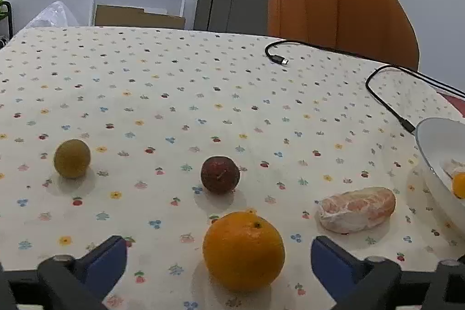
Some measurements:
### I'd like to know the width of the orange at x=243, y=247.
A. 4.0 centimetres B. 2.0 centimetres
A.

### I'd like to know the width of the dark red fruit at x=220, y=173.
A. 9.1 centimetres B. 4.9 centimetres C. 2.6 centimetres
C.

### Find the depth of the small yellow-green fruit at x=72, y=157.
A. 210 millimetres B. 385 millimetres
A.

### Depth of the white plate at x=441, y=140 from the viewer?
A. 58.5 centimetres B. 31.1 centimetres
B.

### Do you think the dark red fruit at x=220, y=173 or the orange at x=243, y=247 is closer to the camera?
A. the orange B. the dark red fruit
A.

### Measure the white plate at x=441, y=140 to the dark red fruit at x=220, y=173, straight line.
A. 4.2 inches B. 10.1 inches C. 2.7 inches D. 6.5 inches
B.

